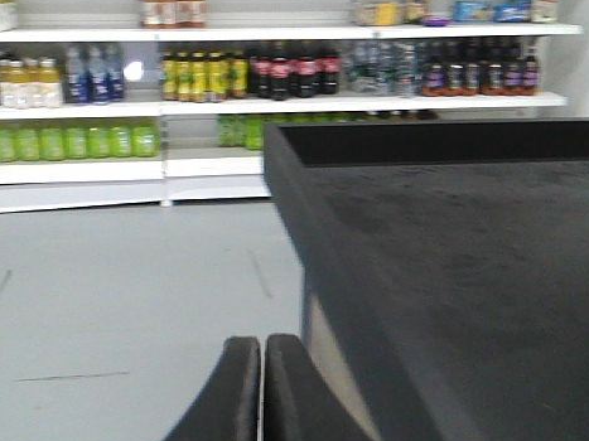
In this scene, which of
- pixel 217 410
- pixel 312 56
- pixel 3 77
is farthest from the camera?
pixel 312 56

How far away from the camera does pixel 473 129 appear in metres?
1.132

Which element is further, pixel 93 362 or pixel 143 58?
pixel 143 58

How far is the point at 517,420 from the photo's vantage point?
520 mm

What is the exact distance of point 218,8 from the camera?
2.776m

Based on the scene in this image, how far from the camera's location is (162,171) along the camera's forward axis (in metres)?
2.628

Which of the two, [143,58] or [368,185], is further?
[143,58]

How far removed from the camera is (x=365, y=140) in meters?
1.093

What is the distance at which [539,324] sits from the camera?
65.7 centimetres

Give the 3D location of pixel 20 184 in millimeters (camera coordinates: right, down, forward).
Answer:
(-1131, -149, 2531)

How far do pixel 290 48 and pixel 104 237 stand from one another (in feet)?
3.852

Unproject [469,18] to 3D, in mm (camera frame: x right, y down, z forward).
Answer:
(786, -915, 2895)

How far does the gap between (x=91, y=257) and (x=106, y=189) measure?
0.483m

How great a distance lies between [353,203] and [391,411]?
1.519ft

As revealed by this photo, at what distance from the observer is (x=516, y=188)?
102.8 cm

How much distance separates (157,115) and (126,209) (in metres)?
0.421

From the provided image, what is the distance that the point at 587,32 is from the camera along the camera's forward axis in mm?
2890

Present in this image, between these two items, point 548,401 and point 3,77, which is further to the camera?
point 3,77

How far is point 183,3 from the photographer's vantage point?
8.470 feet

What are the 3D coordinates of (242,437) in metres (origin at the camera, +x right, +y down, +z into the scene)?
(-0.007, 0.028, 0.081)

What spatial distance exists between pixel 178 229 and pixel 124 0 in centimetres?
105.2

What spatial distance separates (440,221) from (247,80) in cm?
203.2

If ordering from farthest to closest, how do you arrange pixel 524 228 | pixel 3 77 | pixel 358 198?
pixel 3 77 → pixel 358 198 → pixel 524 228
